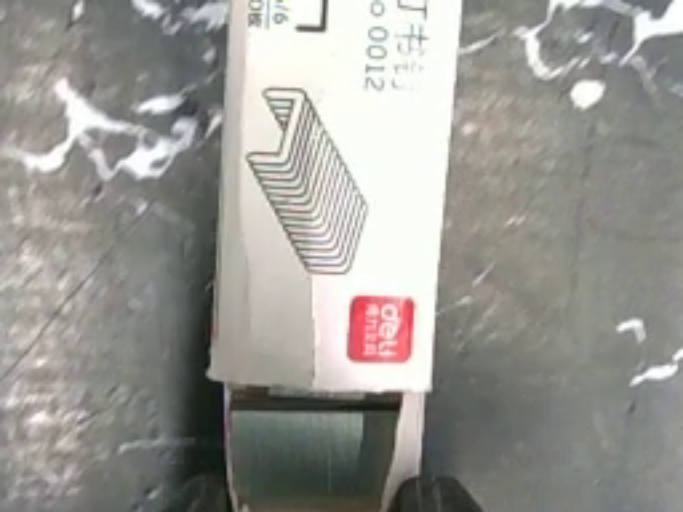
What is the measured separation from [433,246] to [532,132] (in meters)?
0.029

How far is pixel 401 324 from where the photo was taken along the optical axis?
0.135 metres

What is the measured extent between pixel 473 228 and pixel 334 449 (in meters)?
0.038

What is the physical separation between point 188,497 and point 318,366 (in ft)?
0.077

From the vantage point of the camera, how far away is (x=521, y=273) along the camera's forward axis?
0.508 feet

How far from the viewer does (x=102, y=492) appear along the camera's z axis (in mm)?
155

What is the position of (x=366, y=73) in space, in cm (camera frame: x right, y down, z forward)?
(0.3, -2.2, 13.1)

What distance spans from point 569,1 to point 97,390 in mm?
87

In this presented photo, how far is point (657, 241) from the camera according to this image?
0.155m

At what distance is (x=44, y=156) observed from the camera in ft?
0.491

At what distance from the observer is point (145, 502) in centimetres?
15.6

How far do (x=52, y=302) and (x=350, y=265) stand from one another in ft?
0.153

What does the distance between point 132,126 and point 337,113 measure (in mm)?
34

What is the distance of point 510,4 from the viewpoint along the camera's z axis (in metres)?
0.150

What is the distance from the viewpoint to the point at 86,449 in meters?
0.155

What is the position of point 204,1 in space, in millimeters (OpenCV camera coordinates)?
(-19, -34, 148)

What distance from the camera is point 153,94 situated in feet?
0.490

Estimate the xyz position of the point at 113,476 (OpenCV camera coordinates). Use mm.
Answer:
(-34, 33, 155)
